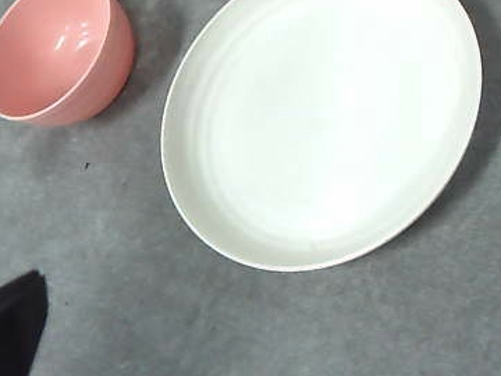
### Estimate the left/right move needed to align the gripper with the plate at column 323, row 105. (Unit: inches) Return JSON. Use signs: + is right.
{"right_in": 1.1}

### How much approach distance remains between the fingertips and the plate? (Unit: inches) Return JSON.
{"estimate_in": 10.1}

### My fingers vs the bowl at column 57, row 63: how far apart, left to right? (Unit: inches) Return JSON. Use signs: + is right.
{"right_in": -6.9}

### Advance the TCP 6.3 inches along its approach direction: would it remain short of the bowl at column 57, row 63? Return JSON.
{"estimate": true}

